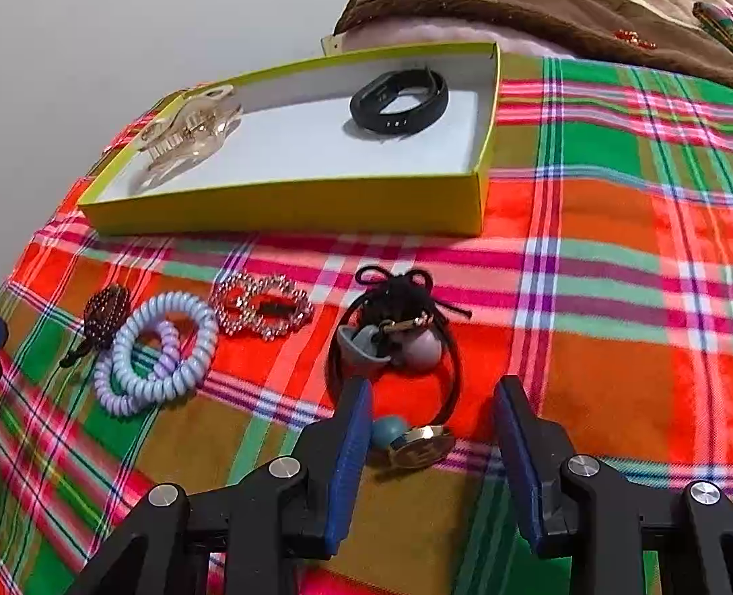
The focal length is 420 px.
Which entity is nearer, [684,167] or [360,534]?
[360,534]

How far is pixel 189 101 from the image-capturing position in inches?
10.84

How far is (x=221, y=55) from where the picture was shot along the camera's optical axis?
2.927 feet

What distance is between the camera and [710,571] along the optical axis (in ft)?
0.12

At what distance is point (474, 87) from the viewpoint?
244 mm

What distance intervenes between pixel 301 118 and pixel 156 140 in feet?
0.36

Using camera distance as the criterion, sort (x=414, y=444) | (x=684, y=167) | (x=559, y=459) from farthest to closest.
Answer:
(x=684, y=167) > (x=414, y=444) > (x=559, y=459)

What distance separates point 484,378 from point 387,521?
0.183ft

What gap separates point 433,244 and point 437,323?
48mm

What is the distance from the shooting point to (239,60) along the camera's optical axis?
0.94m

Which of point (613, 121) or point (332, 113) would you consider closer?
point (613, 121)

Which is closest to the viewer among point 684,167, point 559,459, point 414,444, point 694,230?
point 559,459

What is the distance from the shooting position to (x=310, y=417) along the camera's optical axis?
139 millimetres

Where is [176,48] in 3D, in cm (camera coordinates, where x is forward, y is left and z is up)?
(79.7, 48.9, 58.6)

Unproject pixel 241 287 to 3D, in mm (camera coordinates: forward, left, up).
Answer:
(176, 55, 4)

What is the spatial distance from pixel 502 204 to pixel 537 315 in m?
0.06

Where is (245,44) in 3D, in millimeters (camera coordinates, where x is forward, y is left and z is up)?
(916, 346, 657)

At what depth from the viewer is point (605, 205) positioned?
0.16 meters

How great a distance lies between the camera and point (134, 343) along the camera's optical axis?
0.18 m

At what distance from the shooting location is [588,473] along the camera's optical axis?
0.226 feet

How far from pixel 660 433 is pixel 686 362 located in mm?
29

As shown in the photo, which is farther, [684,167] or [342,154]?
[342,154]

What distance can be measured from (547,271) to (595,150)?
3.54 inches
